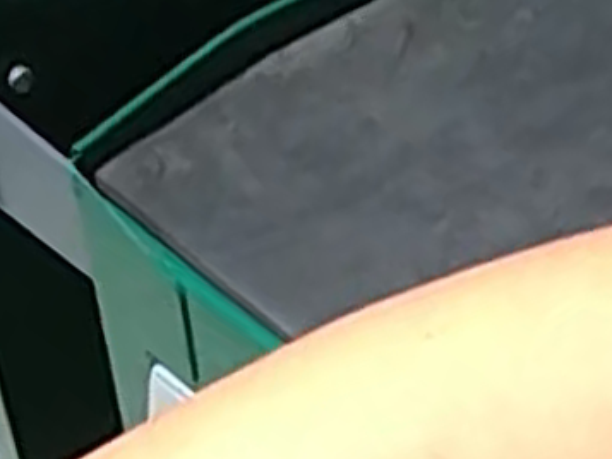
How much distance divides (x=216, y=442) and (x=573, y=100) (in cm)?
19.8

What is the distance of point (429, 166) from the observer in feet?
1.175

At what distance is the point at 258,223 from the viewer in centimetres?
34.0

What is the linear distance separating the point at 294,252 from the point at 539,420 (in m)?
0.125

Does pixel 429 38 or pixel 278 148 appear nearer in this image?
pixel 278 148

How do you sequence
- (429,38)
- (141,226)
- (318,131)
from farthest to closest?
(429,38) > (318,131) > (141,226)

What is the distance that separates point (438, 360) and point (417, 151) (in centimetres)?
14.6

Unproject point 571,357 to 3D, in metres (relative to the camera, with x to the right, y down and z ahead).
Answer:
(0.044, 0.021, 0.225)

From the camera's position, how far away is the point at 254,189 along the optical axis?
0.353 m

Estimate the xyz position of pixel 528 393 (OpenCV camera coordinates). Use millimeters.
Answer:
(37, 27, 221)

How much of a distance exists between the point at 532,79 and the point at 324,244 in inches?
3.71

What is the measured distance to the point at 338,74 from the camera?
1.318 ft

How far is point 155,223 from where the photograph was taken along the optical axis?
0.337m

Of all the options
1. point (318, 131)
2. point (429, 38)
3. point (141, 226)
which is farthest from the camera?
point (429, 38)

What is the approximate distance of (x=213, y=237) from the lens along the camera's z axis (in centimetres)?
33.5

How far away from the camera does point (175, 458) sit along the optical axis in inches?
8.65

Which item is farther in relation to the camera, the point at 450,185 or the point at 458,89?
the point at 458,89

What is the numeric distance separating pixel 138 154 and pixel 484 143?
3.74 inches

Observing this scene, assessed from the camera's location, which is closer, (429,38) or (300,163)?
(300,163)

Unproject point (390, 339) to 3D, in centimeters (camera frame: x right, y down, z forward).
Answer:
(1.4, 1.9, 23.0)

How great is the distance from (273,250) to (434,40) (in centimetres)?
11.3

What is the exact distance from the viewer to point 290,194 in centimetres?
35.1

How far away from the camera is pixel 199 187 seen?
35.2 centimetres
